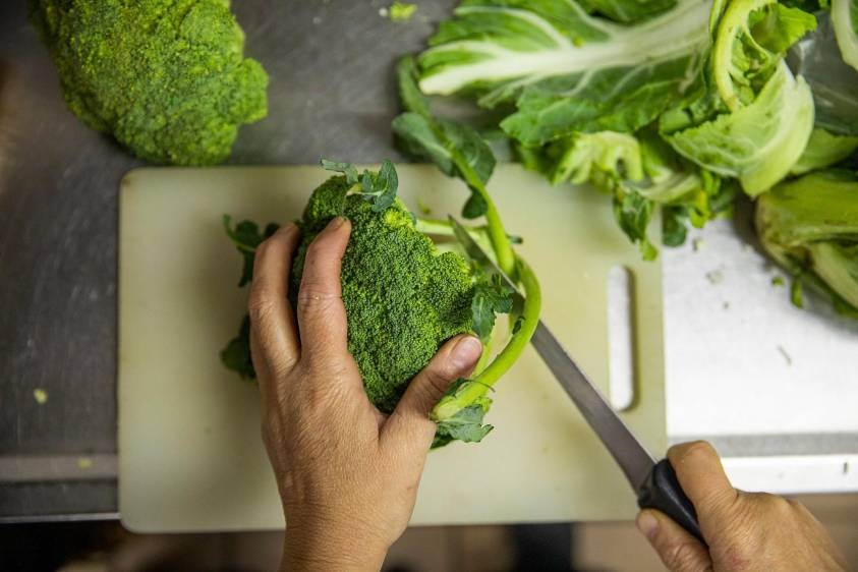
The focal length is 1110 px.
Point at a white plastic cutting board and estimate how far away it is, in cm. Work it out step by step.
Position in the image: (221, 409)
Edges: (119, 344), (661, 368)
Apparent size = √((661 - 119)² + (368 - 344)²) = 543 px
True size ≈ 37.1 cm
Depth = focal length × true size / apparent size = 1110 × 37.1 / 543 = 75.8 cm
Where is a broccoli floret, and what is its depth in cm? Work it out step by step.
Position in the image: (389, 289)
Edges: (340, 177), (423, 366)
Apparent size = √((423 - 340)² + (366 - 177)²) = 206 px
True size ≈ 12.1 cm
Depth = focal length × true size / apparent size = 1110 × 12.1 / 206 = 65.2 cm
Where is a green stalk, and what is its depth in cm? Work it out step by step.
Position in the image: (504, 356)
Edges: (443, 419), (538, 281)
Apparent size = √((538 - 443)² + (419 - 281)²) = 168 px
True size ≈ 9.8 cm
Depth = focal length × true size / apparent size = 1110 × 9.8 / 168 = 64.8 cm
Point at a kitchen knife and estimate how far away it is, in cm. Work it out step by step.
Position in the image: (602, 415)
Edges: (452, 217), (702, 540)
Apparent size = √((702 - 452)² + (540 - 217)²) = 408 px
True size ≈ 25.8 cm
Depth = focal length × true size / apparent size = 1110 × 25.8 / 408 = 70.2 cm
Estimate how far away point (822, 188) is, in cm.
72.4
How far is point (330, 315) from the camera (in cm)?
63.8
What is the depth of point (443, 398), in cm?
62.2
